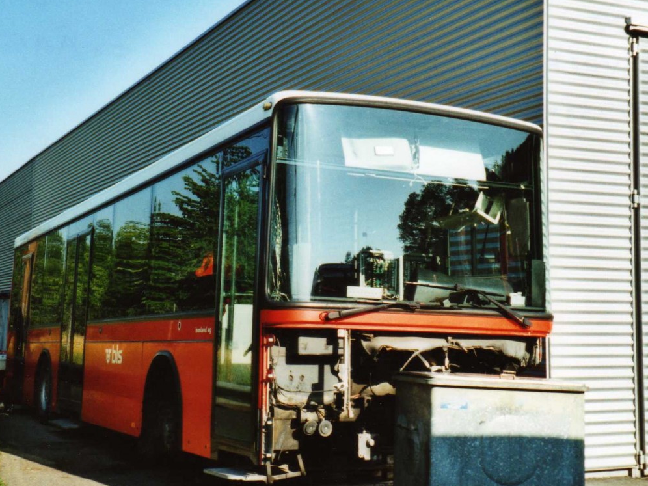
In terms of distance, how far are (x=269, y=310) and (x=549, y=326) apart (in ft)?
7.98

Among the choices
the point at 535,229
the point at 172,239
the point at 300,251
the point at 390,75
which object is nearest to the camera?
the point at 300,251

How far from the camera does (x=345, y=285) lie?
235 inches

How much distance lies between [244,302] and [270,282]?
0.60 meters

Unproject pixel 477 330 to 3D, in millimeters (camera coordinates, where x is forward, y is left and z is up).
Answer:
(6369, -1188, -673)

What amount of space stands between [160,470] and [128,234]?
9.23 feet

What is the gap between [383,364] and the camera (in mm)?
6209

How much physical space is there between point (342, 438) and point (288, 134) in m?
2.29

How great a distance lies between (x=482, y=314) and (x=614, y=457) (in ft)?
12.9

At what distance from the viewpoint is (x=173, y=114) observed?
68.3ft

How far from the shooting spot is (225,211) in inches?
276

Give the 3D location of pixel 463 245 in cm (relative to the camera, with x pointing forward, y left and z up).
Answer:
(659, -112, -2)

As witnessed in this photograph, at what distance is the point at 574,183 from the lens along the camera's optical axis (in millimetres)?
9441

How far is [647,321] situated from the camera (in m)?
9.70

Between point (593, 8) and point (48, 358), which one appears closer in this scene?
point (593, 8)

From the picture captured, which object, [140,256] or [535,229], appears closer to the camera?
[535,229]

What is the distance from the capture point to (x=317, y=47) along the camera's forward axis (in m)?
15.0

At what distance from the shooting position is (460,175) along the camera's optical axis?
6645 millimetres

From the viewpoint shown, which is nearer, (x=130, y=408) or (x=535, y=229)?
(x=535, y=229)

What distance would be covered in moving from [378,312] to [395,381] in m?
0.51

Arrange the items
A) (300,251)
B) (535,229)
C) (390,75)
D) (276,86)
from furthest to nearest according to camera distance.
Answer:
(276,86) → (390,75) → (535,229) → (300,251)

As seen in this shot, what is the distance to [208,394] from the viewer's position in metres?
6.97

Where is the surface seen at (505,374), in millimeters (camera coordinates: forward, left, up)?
(6231, -1367, -992)
